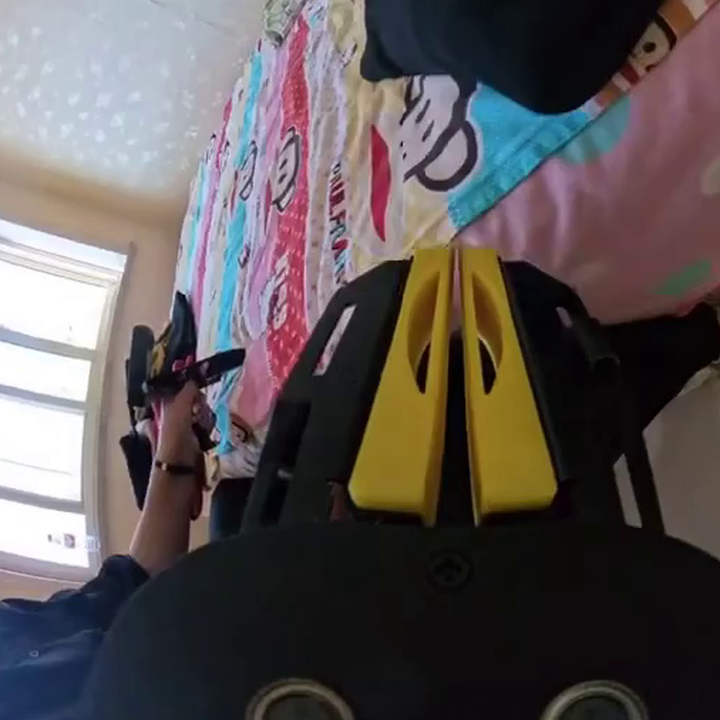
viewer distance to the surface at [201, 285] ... 120.7 centimeters
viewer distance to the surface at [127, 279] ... 221.5 centimeters
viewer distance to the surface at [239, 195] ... 95.7 centimeters
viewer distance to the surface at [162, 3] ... 120.1 centimeters
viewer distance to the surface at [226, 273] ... 90.9 centimeters
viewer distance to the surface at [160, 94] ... 162.7 centimeters
